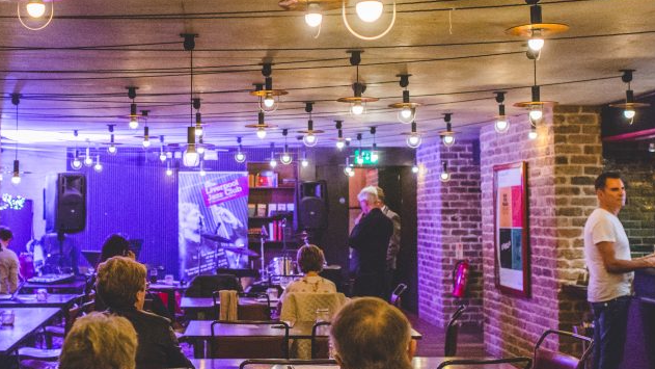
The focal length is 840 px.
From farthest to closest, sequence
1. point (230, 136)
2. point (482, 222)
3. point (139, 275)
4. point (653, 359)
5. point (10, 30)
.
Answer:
point (230, 136), point (482, 222), point (653, 359), point (10, 30), point (139, 275)

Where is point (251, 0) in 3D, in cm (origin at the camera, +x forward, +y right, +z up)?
(504, -46, 112)

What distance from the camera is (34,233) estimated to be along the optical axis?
1667cm

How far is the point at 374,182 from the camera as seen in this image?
50.9 ft

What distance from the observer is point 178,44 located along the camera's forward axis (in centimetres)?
631

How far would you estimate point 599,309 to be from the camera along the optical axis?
685 centimetres

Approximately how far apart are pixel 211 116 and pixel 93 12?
620 cm

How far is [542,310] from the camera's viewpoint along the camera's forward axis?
9595 millimetres

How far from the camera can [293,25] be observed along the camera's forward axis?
5751 millimetres

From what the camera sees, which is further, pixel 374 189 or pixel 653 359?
pixel 374 189

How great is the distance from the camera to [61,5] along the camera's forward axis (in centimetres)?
508

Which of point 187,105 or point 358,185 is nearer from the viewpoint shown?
point 187,105

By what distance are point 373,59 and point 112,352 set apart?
5088 mm

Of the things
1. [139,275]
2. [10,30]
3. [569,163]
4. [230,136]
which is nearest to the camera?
[139,275]

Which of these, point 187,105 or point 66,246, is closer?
point 187,105

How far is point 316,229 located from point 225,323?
854 centimetres

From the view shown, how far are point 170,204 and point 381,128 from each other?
5.94m

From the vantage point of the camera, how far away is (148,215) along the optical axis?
56.1 feet

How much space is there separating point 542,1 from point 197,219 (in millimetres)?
11467

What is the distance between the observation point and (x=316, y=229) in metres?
14.4

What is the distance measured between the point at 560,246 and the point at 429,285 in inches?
180

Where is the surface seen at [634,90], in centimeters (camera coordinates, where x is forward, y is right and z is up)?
(890, 309, 96)

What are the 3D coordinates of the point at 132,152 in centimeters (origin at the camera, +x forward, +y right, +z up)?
(1695, -404, 66)
